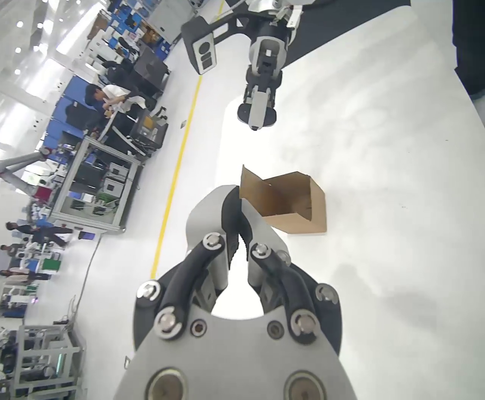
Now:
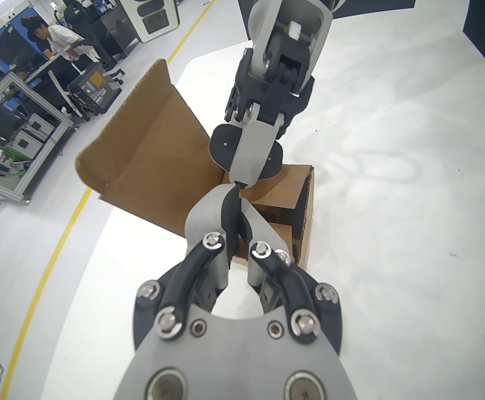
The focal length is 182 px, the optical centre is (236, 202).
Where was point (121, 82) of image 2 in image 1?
[165, 117]
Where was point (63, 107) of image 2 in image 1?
[128, 151]
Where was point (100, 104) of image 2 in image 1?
[156, 141]
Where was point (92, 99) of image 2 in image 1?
[149, 139]
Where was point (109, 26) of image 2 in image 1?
[142, 72]
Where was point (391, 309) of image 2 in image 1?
[369, 240]
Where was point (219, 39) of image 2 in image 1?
[235, 50]
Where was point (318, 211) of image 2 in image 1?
[326, 196]
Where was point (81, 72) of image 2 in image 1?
[135, 120]
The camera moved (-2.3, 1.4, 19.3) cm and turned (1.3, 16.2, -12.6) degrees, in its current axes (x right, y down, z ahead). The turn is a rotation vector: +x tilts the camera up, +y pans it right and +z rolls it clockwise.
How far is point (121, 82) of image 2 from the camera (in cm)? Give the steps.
In image 1: (165, 117)
Lens distortion: too large to triangulate
Depth ≈ 254.0 cm
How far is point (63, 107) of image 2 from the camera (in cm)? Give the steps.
In image 1: (128, 151)
Lens distortion: too large to triangulate
Depth ≈ 232.1 cm
